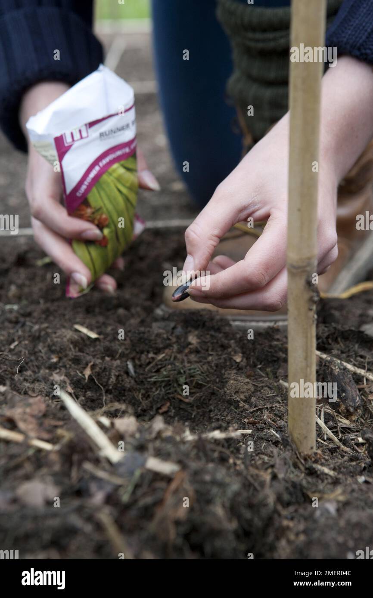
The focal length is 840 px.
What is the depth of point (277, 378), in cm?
54.1
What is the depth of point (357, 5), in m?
0.547
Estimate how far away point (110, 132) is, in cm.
59.7
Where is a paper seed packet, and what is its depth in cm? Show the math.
Pixel: (94, 161)
Edge pixels: (84, 79), (107, 267)
Size in pixels = sqrt((107 - 84)^2 + (267 - 79)^2) = 189 px
True size ≈ 13.5 cm
Distance from the camera = focal length * true size / size in pixels = 840 * 13.5 / 189 = 60.0 cm
